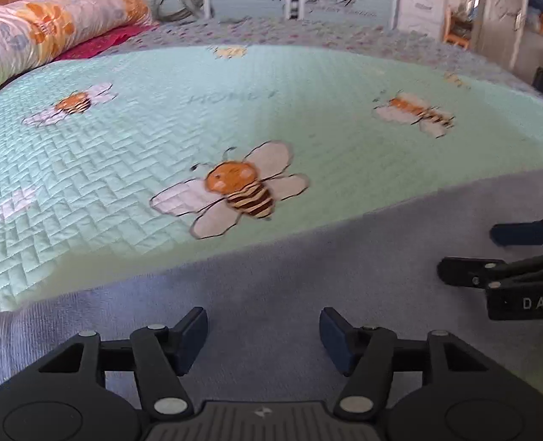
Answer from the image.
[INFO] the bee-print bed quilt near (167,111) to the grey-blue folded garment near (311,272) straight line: 0.324 m
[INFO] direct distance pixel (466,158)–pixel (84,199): 0.440 m
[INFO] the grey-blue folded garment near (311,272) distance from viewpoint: 0.188 m
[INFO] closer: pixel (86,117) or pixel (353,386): pixel (353,386)
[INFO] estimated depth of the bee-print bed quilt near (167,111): 0.399 m
